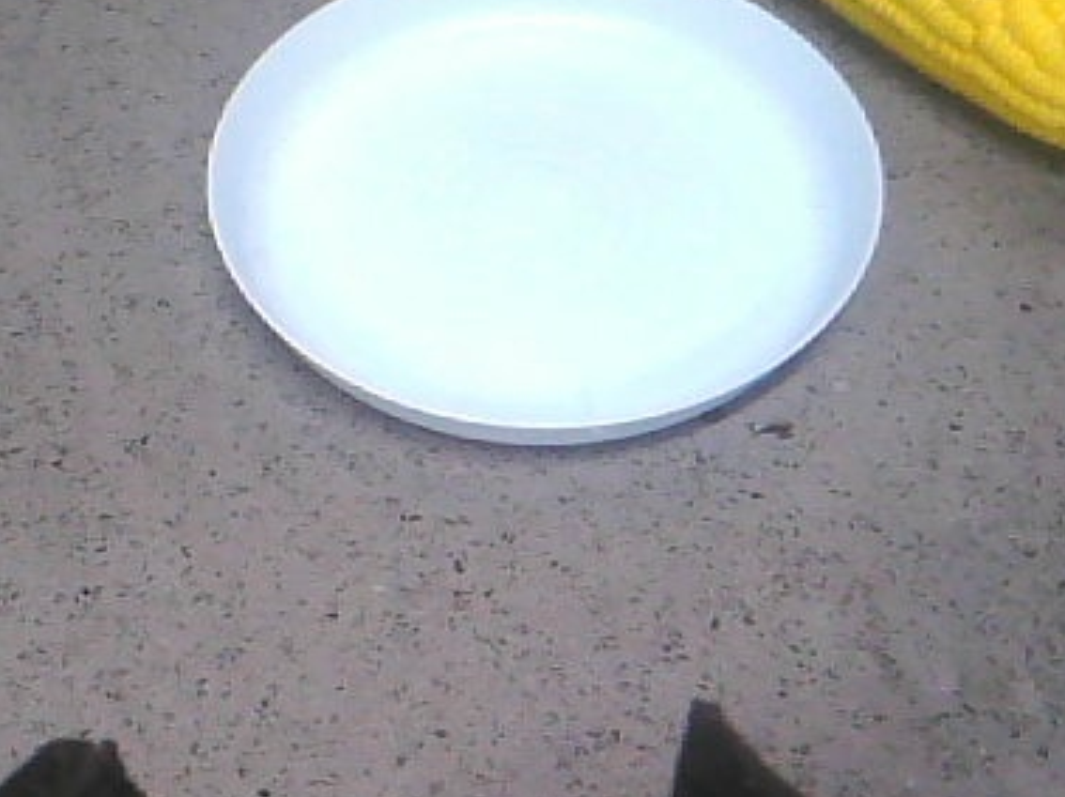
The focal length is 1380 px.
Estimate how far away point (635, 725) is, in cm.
31.0
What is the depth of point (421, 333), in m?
0.37
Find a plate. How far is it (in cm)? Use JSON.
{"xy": [547, 195], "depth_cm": 39.7}
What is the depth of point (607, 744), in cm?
30.8
